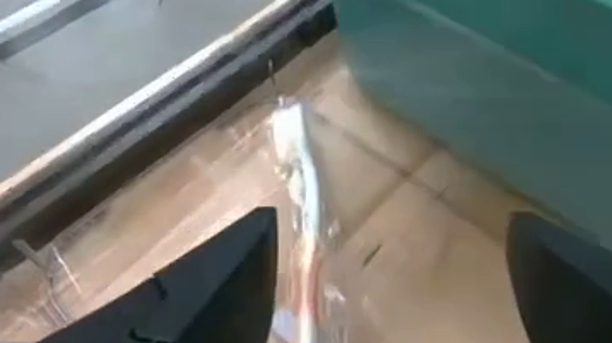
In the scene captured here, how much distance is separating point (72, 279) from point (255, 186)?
82mm

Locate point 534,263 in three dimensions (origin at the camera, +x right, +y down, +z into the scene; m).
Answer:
(0.038, 0.015, 0.090)

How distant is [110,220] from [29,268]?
0.115ft

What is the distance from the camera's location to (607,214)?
0.209m

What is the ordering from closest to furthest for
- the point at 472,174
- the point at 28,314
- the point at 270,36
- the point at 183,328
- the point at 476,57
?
the point at 183,328
the point at 476,57
the point at 28,314
the point at 472,174
the point at 270,36

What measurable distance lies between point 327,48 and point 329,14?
2.0 cm

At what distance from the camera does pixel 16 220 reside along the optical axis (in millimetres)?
237

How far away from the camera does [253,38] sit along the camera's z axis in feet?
0.950

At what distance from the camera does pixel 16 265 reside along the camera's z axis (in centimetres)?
23.4

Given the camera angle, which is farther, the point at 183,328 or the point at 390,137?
the point at 390,137

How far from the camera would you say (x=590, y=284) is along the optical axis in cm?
7.4

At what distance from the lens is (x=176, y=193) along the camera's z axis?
249 mm

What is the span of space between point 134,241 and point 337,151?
97 mm

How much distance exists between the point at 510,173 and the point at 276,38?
13.7cm

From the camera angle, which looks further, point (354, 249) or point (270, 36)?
point (270, 36)

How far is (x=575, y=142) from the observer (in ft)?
0.629

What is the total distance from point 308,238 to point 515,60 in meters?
0.104

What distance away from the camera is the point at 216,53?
0.280 m

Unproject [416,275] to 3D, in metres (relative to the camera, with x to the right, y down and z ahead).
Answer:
(0.045, 0.042, 0.221)

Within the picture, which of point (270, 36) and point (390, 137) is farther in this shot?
point (270, 36)

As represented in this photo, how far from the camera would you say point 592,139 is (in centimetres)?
18.3

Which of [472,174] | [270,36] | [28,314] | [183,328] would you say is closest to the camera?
[183,328]

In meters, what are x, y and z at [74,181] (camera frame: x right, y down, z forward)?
(-0.099, 0.004, 0.245)
